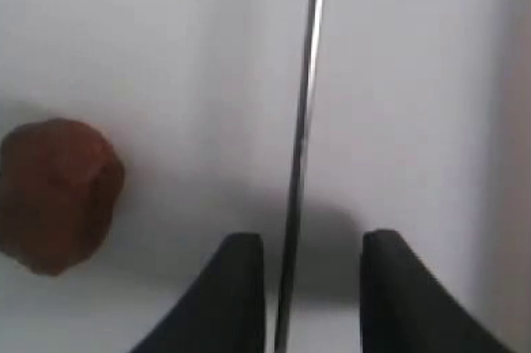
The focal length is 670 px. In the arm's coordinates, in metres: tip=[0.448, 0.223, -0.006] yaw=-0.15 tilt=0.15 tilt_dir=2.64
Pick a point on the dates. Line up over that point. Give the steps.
Dates: at (53, 196)
Spot straight below the gripper: (320, 258)
Error right in the image ~ -0.044 m
Error up in the image ~ 0.017 m
Image right, in the arm's axes = (cos(yaw), sin(yaw)) = (cos(-0.15), sin(-0.15)) = (0.989, -0.149)
Image up, in the arm's axes = (-sin(yaw), cos(yaw)) = (0.149, 0.989)
Move = error right * image right + error up * image up = -0.044 * (0.989, -0.149) + 0.017 * (0.149, 0.989) = (-0.041, 0.023) m
Target = tip + move = (0.448, 0.223) + (-0.041, 0.023) = (0.407, 0.246) m
Distance to move = sqrt((-0.041)**2 + 0.023**2) = 0.047 m
Lined up to begin with (within 0.02 m)? 0.047 >= 0.02, so no
